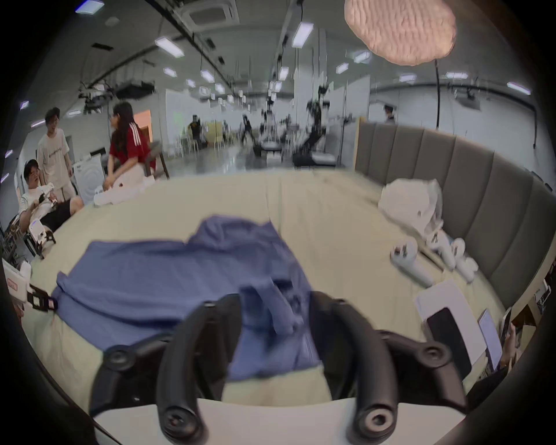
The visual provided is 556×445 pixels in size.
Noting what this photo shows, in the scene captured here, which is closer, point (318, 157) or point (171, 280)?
point (171, 280)

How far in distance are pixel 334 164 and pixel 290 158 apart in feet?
4.61

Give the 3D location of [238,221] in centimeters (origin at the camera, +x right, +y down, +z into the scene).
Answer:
(-9.5, -0.4, 38.6)

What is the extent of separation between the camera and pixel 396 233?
39.3 cm

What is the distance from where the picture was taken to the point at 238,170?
113.66 inches

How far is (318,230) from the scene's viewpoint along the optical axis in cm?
41.1

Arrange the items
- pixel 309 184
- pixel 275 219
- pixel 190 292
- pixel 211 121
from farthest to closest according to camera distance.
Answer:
pixel 211 121, pixel 309 184, pixel 275 219, pixel 190 292

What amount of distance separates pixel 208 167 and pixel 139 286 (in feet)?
11.72

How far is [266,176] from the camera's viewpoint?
0.81m

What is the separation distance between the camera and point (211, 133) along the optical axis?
577.8 centimetres

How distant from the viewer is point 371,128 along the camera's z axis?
72.0 cm

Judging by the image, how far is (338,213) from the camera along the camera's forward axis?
48.7cm

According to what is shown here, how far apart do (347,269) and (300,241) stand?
12.4 cm

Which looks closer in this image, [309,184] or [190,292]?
[190,292]

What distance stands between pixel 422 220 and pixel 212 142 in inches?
283.61

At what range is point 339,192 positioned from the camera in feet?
2.09

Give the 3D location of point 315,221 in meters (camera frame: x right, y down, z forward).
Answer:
(0.103, -0.004, 0.447)

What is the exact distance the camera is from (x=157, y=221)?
43.6cm

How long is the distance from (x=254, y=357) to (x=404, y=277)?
1.055 ft

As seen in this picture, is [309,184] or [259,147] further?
[259,147]

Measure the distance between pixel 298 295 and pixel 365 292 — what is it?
0.409 feet

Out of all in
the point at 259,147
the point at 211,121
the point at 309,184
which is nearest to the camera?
the point at 309,184

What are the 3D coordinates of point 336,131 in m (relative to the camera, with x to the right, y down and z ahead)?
(1.276, -2.016, 3.126)
